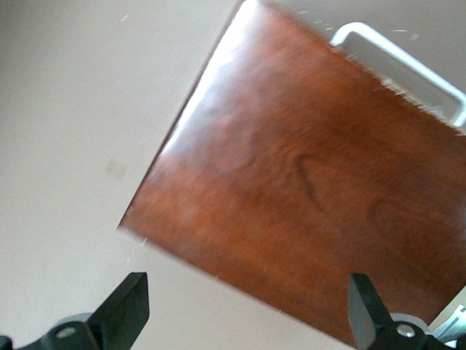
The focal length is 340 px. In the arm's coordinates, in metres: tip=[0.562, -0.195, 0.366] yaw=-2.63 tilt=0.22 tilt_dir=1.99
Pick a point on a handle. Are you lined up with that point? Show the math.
Handle: pixel (360, 29)
Where the gripper would land: (262, 166)
Error right in the image ≈ 0.135 m
Error up in the image ≈ 0.127 m
Image right, in the arm's axes = (cos(yaw), sin(yaw)) = (cos(-2.63), sin(-2.63)) = (-0.872, -0.490)
Image up, in the arm's axes = (-sin(yaw), cos(yaw)) = (0.490, -0.872)
Move = error right * image right + error up * image up = 0.135 * (-0.872, -0.490) + 0.127 * (0.490, -0.872) = (-0.055, -0.177) m
New position = tip + move = (0.562, -0.195) + (-0.055, -0.177) = (0.507, -0.372) m
Distance to move = sqrt((-0.055)^2 + (-0.177)^2) = 0.185 m
Lined up (within 0.02 m)? 0.185 >= 0.02, so no
